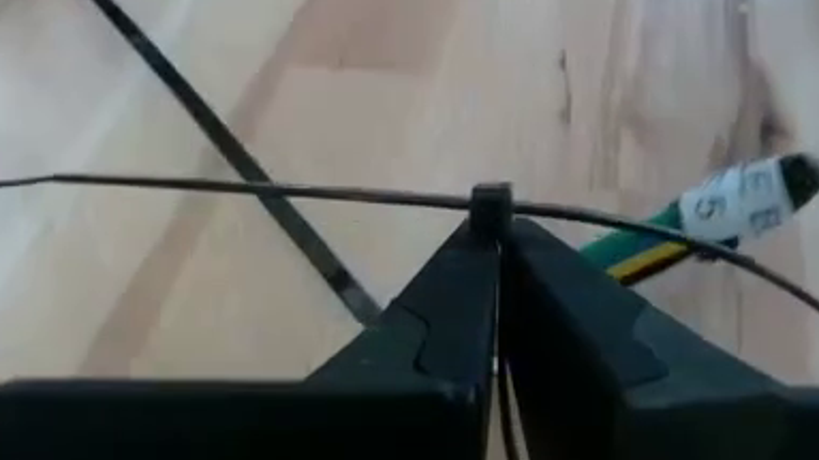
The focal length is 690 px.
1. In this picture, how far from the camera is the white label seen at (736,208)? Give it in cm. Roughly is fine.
about 11 centimeters
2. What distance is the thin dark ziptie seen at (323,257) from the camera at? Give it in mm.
about 156 millimeters
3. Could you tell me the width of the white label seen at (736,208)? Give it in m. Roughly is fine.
about 0.01 meters
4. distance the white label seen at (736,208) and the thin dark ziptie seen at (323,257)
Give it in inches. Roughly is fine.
about 3 inches
